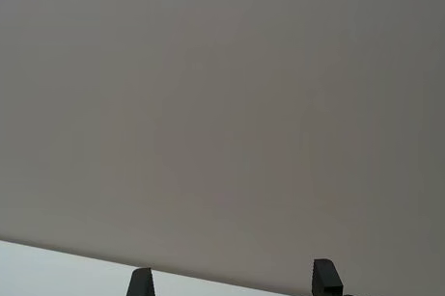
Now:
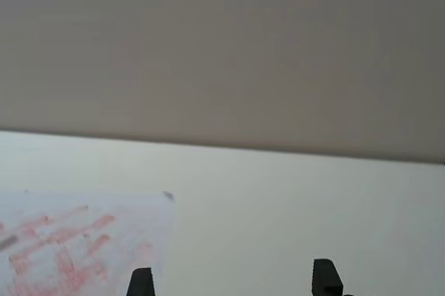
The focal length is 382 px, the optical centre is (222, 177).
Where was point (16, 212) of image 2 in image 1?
out of view
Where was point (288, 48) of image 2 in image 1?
[317, 201]
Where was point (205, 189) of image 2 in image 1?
out of view
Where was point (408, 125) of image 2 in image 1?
[442, 286]
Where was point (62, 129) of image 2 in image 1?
[89, 251]
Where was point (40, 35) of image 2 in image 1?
[84, 166]
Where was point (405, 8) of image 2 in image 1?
[435, 177]
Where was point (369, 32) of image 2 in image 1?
[398, 195]
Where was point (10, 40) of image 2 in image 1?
[56, 168]
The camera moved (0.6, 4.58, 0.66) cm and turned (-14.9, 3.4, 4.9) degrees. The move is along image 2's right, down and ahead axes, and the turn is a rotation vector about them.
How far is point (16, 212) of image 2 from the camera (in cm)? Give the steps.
Same point in image 1: out of view, so can't triangulate
Depth by eye: about 37.6 cm
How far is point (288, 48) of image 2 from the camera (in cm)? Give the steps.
Same point in image 1: (317, 201)
Lens distortion: small
With the camera's turn undone = (317, 201) rotated by (14.9, -3.4, -4.9) degrees = (292, 94)
Disparity in y = 94 - 48 = 46 px
Pixels from centre = 94 - 177 = -83 px
Depth = (focal length * move down - pixels from centre * move ahead) / disparity = (382 * 4.58 - (-83) * 0.66) / 46 = (1749.56 - (-54.78)) / 46 = 1804.34 / 46 = 39.2 cm
